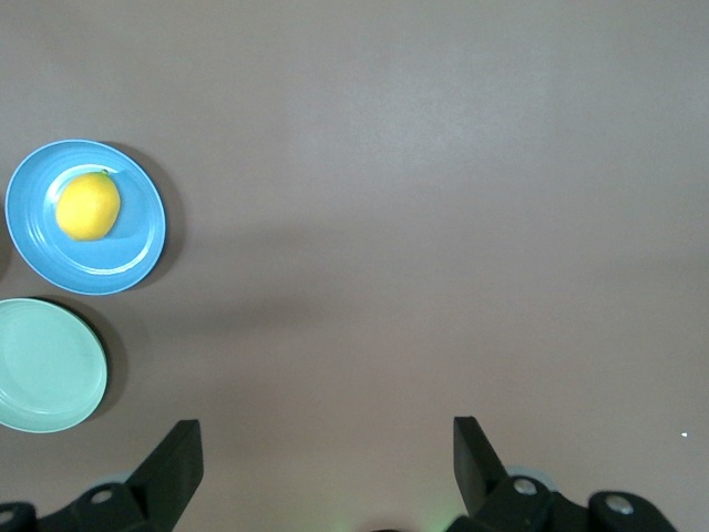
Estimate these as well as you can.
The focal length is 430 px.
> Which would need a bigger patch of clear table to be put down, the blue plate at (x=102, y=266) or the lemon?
the blue plate
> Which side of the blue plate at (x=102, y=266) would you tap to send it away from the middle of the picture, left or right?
right
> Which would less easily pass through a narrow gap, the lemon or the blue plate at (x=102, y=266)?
the blue plate
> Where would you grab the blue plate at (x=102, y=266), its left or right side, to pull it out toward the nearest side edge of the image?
left
